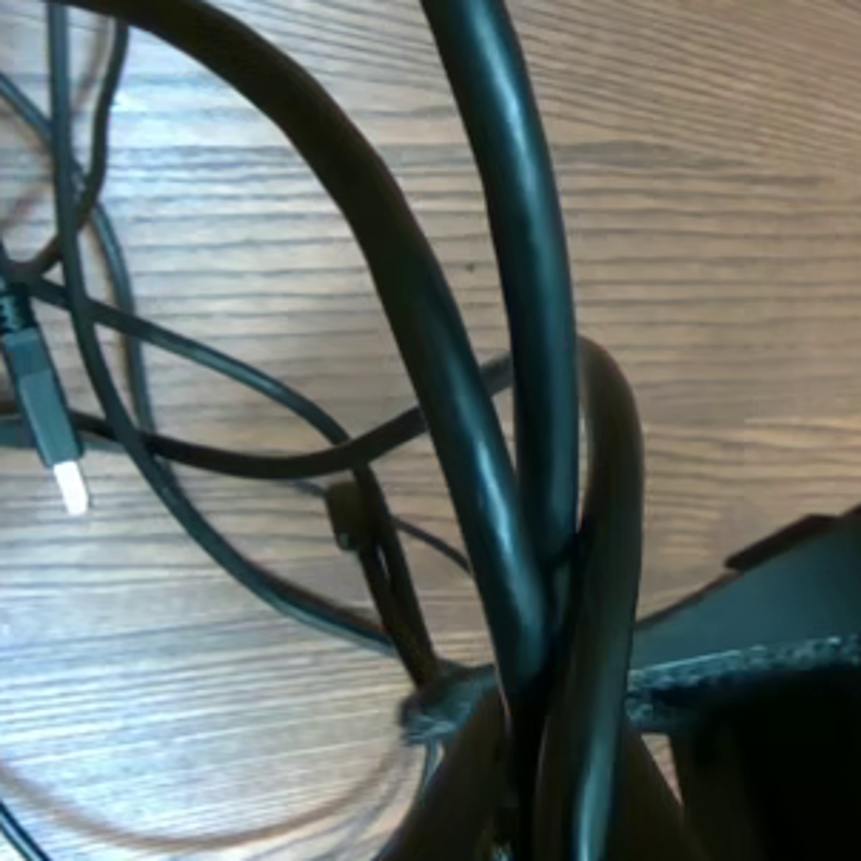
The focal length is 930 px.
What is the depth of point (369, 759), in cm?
37.9
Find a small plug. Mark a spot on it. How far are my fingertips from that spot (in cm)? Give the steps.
Where the fingertips would meet: at (555, 736), depth: about 9.5 cm
Small plug: at (7, 303), depth: about 27.3 cm
Forward = object depth - fingertip depth = 27.3 - 9.5 = 17.8 cm
Right of the fingertips: about -16.4 cm
Down from the fingertips: about -6.5 cm
Total distance = sqrt(forward^2 + right^2 + down^2) = sqrt(17.8^2 + (-16.4)^2 + (-6.5)^2) = 25.1 cm
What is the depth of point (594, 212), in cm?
38.5
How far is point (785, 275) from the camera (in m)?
0.450
